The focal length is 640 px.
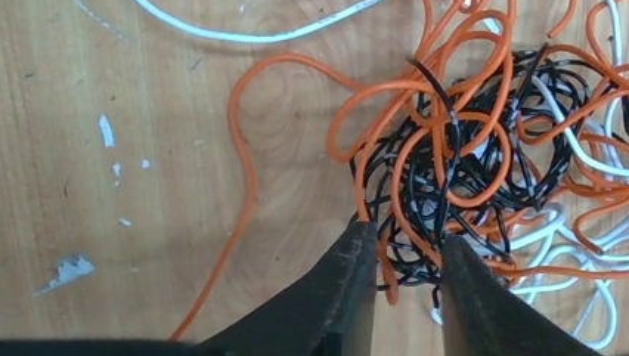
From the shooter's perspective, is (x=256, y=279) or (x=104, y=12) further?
(x=256, y=279)

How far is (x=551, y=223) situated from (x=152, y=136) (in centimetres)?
12.7

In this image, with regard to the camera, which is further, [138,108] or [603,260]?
[603,260]

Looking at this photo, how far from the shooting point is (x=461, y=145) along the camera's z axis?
0.15 m

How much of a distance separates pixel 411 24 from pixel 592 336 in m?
0.13

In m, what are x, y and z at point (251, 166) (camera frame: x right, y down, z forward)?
(-0.018, -0.004, 0.192)

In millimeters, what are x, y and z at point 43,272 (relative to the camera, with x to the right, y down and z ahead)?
(-76, 27, 194)

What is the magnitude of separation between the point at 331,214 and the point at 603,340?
11.3 centimetres

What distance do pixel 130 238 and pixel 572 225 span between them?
0.461 feet

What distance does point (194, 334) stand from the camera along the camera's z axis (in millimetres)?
203

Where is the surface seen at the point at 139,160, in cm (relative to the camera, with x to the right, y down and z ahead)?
(-4.8, -0.5, 18.8)

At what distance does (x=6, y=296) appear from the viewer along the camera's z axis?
0.637ft

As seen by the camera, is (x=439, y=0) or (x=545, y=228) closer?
(x=439, y=0)

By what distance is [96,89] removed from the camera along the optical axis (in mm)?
182

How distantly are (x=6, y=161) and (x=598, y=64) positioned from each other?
0.16 meters

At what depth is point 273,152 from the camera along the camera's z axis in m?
0.19

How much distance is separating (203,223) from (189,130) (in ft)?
0.09

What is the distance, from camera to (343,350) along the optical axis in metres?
0.10

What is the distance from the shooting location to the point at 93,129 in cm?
18.4

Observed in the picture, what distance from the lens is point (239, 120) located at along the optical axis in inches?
7.38

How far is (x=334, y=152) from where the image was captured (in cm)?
19.0
